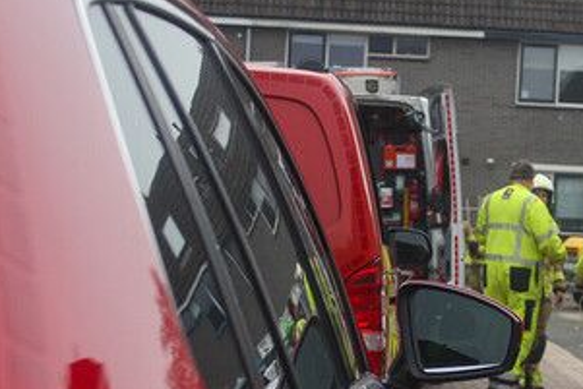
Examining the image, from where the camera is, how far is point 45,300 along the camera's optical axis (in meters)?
1.34

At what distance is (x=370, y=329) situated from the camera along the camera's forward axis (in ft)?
34.3

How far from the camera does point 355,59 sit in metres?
45.4

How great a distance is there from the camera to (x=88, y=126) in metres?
1.53

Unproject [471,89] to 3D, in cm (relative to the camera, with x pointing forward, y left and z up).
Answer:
(4531, -404, 236)

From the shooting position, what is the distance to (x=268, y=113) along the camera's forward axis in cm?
342

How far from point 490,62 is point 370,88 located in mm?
25032

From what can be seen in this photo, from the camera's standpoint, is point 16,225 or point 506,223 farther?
point 506,223

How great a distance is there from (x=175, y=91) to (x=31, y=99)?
0.75m

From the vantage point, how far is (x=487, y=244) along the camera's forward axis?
16800 millimetres

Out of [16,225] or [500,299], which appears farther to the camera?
[500,299]

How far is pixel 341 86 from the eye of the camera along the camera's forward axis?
10.1 metres

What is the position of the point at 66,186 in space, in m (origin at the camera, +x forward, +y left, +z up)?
(1.44, 0.16, 0.01)

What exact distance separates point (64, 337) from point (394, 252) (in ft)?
47.9

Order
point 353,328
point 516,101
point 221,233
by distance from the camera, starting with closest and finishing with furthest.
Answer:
point 221,233, point 353,328, point 516,101

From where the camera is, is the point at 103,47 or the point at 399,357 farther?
the point at 399,357

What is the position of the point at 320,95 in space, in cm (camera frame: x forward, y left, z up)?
(977, -14, 48)

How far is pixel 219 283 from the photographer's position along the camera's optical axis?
200 cm

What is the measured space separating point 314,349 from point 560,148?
140 ft

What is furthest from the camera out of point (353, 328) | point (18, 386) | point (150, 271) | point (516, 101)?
point (516, 101)

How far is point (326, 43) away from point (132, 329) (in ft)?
146

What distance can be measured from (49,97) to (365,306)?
29.4ft

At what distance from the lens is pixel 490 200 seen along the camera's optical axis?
654 inches
